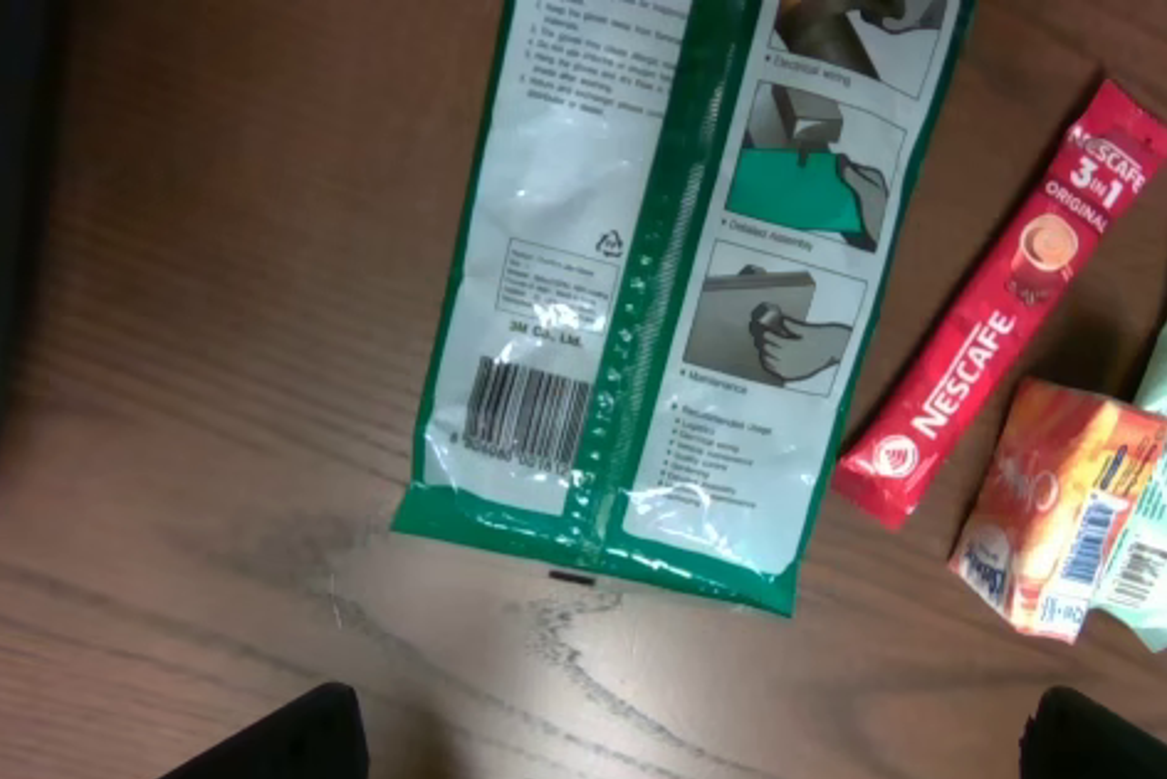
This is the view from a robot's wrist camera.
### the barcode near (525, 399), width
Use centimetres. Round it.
4 centimetres

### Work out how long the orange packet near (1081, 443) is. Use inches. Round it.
3 inches

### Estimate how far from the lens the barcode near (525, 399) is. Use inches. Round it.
10 inches

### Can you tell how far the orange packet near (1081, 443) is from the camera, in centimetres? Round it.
23 centimetres

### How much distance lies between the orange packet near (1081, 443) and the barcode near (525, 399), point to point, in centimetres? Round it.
17 centimetres

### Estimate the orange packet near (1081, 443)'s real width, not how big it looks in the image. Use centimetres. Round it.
5 centimetres

